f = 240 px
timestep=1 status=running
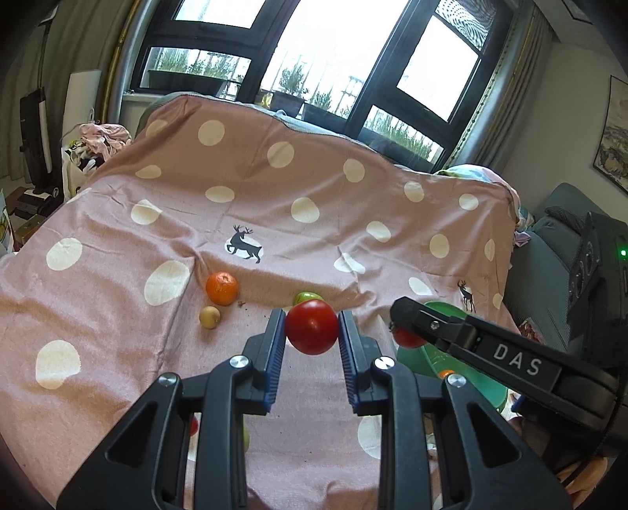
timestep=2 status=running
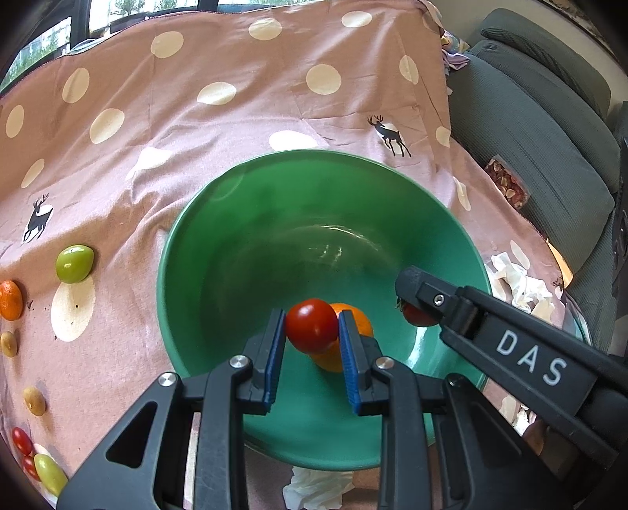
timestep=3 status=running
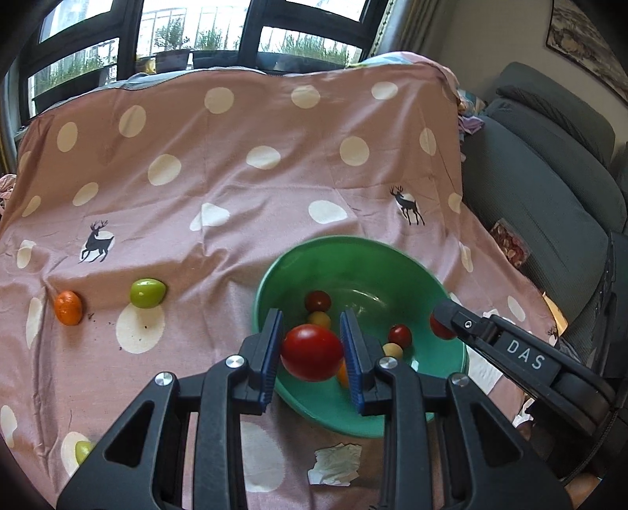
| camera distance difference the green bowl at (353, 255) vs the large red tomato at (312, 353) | 17.0cm |
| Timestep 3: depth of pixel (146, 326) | 21.2cm |
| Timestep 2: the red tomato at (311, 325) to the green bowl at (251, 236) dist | 10.7cm |
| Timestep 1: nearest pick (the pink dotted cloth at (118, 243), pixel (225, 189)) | The pink dotted cloth at (118, 243) |
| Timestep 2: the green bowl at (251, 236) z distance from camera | 19.1cm |
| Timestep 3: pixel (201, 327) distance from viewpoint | 22.2cm |
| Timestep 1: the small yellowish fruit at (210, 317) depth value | 24.9cm |
